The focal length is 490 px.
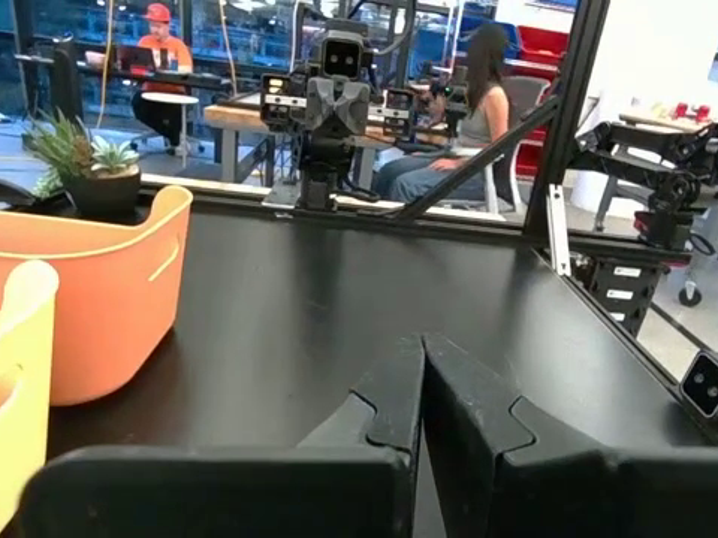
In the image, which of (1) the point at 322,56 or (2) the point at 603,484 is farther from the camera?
(1) the point at 322,56

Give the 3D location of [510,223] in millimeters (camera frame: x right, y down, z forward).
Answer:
(211, -63, 666)

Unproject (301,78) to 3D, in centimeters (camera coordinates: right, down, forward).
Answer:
(-6.8, -22.5, 57.6)

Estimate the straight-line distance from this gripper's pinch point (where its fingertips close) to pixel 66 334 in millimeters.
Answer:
248

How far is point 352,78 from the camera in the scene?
0.567m

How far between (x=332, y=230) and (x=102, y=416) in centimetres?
36.1

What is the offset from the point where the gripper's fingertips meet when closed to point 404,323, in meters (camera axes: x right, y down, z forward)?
(0.026, 0.028, 0.321)

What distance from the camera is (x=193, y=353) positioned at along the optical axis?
37.4 centimetres

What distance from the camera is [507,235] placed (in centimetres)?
64.5

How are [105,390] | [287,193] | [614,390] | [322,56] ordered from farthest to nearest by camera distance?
[287,193], [322,56], [614,390], [105,390]

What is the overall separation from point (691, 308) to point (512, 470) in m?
2.626

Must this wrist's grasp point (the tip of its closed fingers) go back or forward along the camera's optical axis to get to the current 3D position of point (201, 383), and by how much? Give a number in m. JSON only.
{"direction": "forward", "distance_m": 0.234}

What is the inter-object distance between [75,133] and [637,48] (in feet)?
11.100

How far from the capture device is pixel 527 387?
14.15 inches

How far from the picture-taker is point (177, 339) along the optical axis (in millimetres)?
387

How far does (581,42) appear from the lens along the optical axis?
659 mm

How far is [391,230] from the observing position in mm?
630

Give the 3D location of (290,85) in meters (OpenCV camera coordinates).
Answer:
(-0.082, -0.221, 0.588)

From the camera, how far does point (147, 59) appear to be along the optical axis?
3319mm

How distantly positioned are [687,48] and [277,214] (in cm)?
342.0

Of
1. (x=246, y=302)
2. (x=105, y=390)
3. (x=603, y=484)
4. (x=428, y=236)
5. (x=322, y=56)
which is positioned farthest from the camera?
(x=428, y=236)

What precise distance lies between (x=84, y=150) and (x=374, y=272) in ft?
1.411

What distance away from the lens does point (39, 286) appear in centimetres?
23.6

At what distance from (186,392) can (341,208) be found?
0.408 meters

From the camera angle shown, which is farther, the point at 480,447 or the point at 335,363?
the point at 335,363

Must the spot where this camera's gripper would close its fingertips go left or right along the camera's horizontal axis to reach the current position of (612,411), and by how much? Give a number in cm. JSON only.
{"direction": "right", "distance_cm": 16.6}

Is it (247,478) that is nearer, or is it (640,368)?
(247,478)
